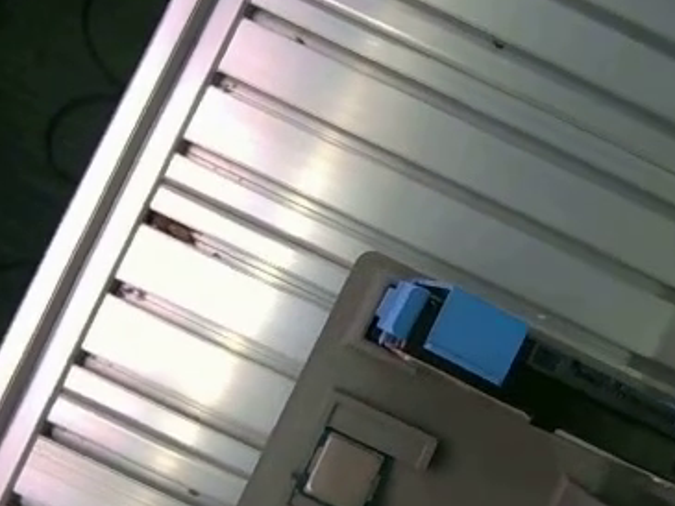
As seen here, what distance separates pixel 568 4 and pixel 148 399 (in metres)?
0.304

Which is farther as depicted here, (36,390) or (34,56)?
(34,56)

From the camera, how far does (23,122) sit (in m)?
1.235

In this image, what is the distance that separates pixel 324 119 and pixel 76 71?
982 millimetres

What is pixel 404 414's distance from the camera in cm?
36.2

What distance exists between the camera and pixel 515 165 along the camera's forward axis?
1.258 ft

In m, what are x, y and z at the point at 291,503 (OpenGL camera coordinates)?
(-0.022, -0.122, -0.353)

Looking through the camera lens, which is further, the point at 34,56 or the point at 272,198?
the point at 34,56

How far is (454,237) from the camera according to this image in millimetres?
381

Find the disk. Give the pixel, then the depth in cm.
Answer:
(474, 337), 21.7 cm

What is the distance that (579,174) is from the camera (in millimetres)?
383

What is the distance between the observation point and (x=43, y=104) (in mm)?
1238

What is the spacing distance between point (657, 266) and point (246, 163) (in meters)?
0.221

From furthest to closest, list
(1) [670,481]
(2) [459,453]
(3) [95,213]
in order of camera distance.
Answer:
1. (3) [95,213]
2. (2) [459,453]
3. (1) [670,481]

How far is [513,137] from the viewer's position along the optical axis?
38.6 cm

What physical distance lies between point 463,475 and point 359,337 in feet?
0.307

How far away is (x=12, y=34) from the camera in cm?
124.9

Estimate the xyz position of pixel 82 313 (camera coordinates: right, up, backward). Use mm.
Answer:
(-130, -31, -380)

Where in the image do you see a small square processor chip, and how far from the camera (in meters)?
(343, 469), 0.354 meters
